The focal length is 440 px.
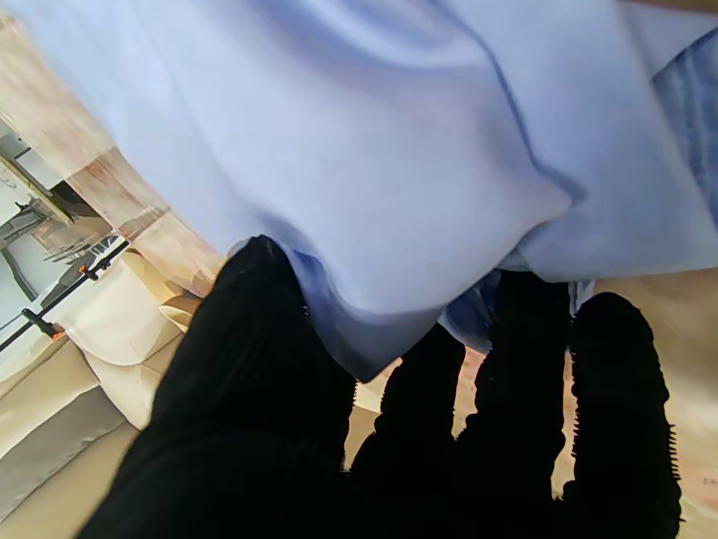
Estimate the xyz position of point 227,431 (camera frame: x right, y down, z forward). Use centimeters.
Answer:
(-1.8, 2.2, 6.0)

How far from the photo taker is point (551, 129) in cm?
8.5

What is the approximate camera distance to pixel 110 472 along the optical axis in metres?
0.536

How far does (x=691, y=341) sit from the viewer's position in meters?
0.133

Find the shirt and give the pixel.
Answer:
(396, 138)

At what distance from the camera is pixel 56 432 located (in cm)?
64.8

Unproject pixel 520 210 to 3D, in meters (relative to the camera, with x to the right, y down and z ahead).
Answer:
(0.033, -0.012, 0.092)

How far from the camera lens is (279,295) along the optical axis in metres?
0.076

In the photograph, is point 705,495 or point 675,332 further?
point 705,495

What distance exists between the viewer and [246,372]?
0.218ft

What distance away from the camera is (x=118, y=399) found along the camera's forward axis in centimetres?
64.4

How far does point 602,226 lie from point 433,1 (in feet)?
0.187

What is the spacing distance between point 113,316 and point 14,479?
334 mm

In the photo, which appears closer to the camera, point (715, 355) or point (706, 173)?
point (706, 173)

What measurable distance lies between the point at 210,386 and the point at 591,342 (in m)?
0.086

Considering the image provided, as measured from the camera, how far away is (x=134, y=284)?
943 mm

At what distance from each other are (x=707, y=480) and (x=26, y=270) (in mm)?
2646

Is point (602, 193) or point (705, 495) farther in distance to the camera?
point (705, 495)
